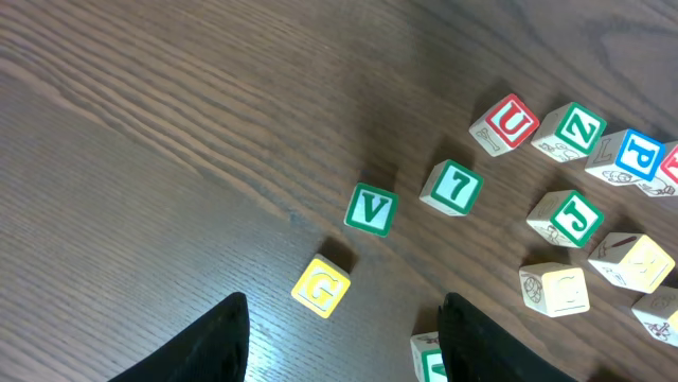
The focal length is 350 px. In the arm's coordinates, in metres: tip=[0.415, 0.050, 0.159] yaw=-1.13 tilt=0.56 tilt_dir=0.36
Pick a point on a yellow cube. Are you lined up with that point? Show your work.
Yellow cube: pixel (323, 284)
Where the gripper would land: (328, 263)
Error right in the image: about -0.003 m
Error up in the image: about -0.014 m
Image right, in the arm's axes = (cos(yaw), sin(yaw)) = (cos(-1.13), sin(-1.13)) = (0.427, -0.904)
Image up, in the arm's axes = (-sin(yaw), cos(yaw)) = (0.904, 0.427)
Move = error right * image right + error up * image up = -0.003 * (0.427, -0.904) + (-0.014) * (0.904, 0.427) = (-0.014, -0.003) m
New position = tip + move = (0.415, 0.050) + (-0.014, -0.003) = (0.401, 0.047) m
Length of the move = sqrt((-0.014)^2 + (-0.003)^2) = 0.014 m
Lined up (within 0.02 m)? 0.014 < 0.02, so yes
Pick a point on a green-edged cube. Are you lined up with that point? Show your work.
Green-edged cube: pixel (373, 206)
Where the gripper would land: (328, 263)
Error right in the image: about 0.029 m
Error up in the image: about 0.038 m
Image right, in the arm's axes = (cos(yaw), sin(yaw)) = (cos(-1.13), sin(-1.13)) = (0.427, -0.904)
Image up, in the arm's axes = (-sin(yaw), cos(yaw)) = (0.904, 0.427)
Move = error right * image right + error up * image up = 0.029 * (0.427, -0.904) + 0.038 * (0.904, 0.427) = (0.047, -0.010) m
New position = tip + move = (0.415, 0.050) + (0.047, -0.010) = (0.462, 0.040) m
Length of the move = sqrt(0.047^2 + (-0.010)^2) = 0.048 m
Lined up (within 0.02 m)? 0.048 >= 0.02, so no
